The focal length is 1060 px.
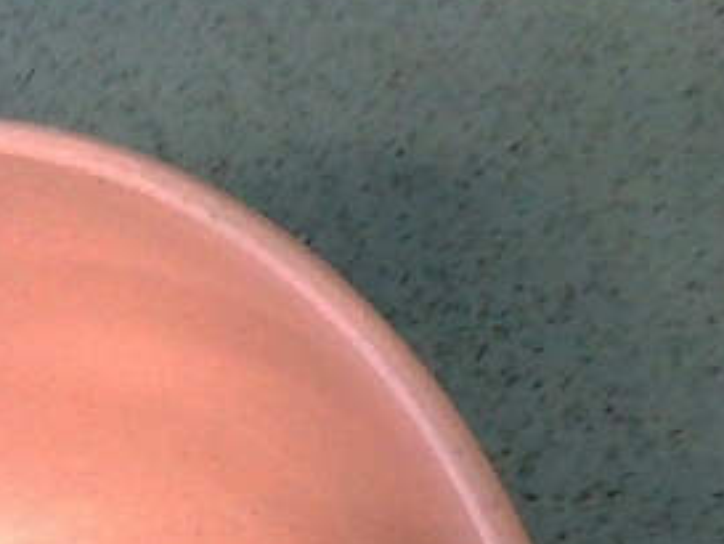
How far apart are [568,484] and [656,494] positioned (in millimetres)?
18

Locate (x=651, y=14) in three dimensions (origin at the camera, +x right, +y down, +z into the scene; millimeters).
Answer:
(71, -63, 266)

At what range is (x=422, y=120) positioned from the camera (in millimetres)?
269

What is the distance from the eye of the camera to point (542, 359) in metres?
0.231

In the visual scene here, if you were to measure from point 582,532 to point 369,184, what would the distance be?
3.97 inches

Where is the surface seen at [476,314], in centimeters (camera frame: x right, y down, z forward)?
(2.6, 1.0, 24.1)

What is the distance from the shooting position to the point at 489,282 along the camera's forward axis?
9.58 inches

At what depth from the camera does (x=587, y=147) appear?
0.253 metres

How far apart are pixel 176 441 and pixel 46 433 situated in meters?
0.019

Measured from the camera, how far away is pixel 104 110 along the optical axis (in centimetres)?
29.7

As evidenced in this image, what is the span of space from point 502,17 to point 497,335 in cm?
8.8

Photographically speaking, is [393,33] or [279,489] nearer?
[279,489]

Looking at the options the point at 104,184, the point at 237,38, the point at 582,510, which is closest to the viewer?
the point at 104,184

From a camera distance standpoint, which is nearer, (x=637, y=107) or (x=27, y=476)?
(x=27, y=476)

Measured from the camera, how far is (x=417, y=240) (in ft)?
0.831

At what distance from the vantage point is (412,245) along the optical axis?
0.253 m

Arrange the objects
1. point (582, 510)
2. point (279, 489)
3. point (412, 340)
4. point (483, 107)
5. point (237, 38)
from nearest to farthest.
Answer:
point (279, 489), point (582, 510), point (412, 340), point (483, 107), point (237, 38)

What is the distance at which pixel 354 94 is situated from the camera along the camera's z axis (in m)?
0.278

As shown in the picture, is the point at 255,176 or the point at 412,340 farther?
the point at 255,176

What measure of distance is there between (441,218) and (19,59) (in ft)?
0.453

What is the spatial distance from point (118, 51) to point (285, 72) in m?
0.052

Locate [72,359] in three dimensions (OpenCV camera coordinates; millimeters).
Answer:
(-36, 11, 133)

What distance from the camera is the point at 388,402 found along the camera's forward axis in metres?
0.090
